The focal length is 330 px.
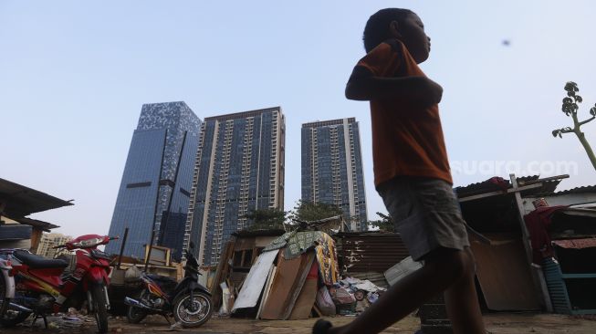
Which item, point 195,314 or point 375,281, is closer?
point 195,314

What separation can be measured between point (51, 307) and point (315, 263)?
5.26 m

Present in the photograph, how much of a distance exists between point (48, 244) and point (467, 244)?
74.7 meters

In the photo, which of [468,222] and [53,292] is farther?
[468,222]

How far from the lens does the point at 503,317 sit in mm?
5742

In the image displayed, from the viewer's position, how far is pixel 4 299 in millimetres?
3820

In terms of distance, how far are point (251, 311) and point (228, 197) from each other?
52.5 metres

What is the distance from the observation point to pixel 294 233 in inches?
354

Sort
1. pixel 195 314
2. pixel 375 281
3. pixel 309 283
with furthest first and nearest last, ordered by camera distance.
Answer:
pixel 375 281
pixel 309 283
pixel 195 314

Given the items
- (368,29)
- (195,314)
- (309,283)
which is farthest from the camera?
(309,283)

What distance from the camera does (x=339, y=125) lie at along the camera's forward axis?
193 feet

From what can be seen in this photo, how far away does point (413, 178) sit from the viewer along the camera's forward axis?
1.27 meters

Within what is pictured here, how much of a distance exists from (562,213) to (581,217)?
1.64 ft

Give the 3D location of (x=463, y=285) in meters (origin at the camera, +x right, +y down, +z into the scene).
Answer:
(0.68, 0.49, 1.34)

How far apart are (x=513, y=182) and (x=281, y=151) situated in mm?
57416

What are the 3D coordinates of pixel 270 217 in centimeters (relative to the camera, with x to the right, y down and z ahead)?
(-270, 500, 3209)

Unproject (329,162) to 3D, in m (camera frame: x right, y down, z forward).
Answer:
(5.53, -0.71, 56.25)

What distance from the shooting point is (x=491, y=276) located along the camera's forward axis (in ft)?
22.6

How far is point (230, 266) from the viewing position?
11773 millimetres

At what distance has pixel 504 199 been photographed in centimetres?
709

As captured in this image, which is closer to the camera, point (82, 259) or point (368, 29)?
point (368, 29)

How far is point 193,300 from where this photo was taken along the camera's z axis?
17.3 feet

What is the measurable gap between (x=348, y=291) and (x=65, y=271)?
6.18 m
